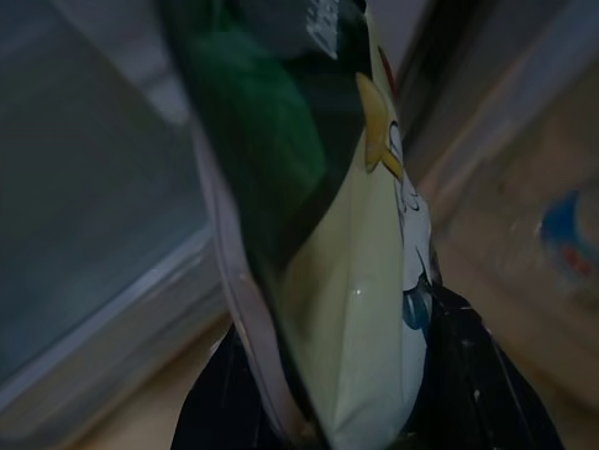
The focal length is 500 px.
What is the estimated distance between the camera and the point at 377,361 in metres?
0.069

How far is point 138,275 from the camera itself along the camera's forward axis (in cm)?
41.1

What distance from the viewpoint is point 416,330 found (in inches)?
3.13

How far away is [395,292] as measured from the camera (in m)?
0.074

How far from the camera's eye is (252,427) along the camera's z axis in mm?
68

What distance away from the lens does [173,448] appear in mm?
66

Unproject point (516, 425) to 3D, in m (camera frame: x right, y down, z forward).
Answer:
(0.030, 0.027, 0.065)

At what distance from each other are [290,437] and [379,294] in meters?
0.024

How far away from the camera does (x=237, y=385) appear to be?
7.4 cm

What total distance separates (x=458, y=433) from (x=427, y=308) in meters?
0.021

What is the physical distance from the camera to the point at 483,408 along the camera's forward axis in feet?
0.219

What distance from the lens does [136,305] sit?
1.344 ft

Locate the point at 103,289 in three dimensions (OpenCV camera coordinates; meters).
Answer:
(-0.159, 0.053, 0.407)

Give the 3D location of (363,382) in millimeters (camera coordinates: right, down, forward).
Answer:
(9, 22, 67)

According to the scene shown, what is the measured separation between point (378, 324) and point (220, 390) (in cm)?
2.5

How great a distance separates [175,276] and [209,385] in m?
0.354
